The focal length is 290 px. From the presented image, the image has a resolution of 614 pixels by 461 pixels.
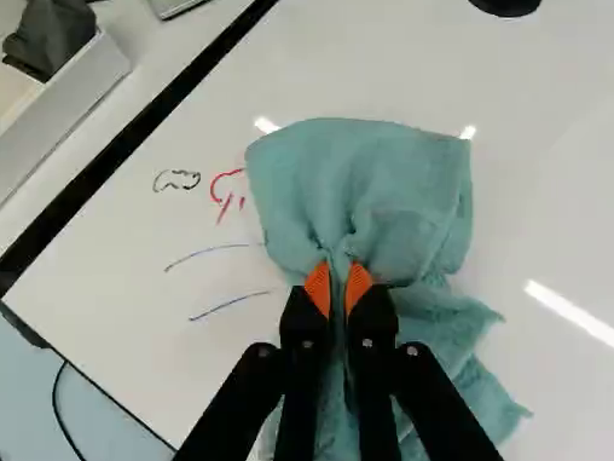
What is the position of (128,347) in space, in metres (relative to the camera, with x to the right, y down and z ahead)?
(-0.122, 0.081, 0.211)

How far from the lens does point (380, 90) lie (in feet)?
0.848

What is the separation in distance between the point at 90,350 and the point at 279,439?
185 mm

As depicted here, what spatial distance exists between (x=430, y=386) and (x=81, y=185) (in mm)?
361

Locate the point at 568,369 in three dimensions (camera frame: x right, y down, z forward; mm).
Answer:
(180, 96, 180)

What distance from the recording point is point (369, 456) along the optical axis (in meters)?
0.085

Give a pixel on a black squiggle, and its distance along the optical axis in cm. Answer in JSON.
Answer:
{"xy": [175, 179], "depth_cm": 24.6}

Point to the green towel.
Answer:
[354,174]

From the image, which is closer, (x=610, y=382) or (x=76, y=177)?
(x=610, y=382)

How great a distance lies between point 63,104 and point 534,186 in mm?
452

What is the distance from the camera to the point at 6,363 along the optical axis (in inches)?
39.12

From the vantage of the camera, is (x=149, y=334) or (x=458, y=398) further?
(x=149, y=334)

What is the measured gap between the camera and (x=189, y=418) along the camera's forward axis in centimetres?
19.5

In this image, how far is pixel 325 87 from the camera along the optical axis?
0.864 ft

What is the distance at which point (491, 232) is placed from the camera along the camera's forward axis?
8.34 inches

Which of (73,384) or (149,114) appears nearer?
(149,114)

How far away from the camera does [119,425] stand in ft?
2.992

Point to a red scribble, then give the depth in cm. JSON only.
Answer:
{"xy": [225, 185], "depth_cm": 24.1}

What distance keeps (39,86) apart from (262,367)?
361 millimetres

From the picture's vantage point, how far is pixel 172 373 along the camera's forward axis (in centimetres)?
20.4
